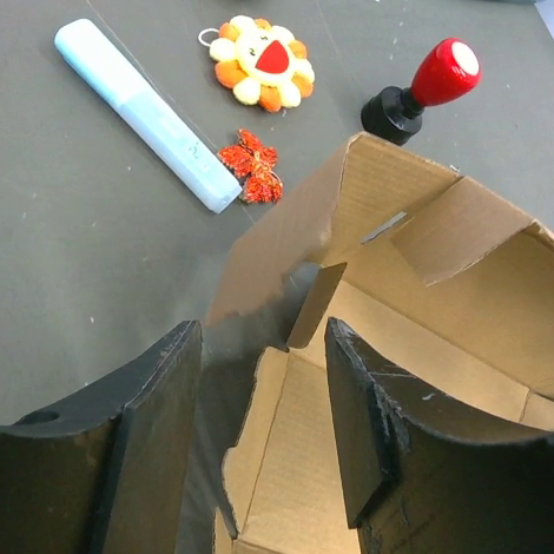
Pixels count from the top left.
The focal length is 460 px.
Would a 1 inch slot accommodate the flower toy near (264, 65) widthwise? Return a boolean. false
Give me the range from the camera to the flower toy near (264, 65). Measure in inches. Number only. 11
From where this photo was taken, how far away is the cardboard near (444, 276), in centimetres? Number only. 16
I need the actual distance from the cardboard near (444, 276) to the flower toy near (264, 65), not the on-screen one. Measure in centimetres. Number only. 18
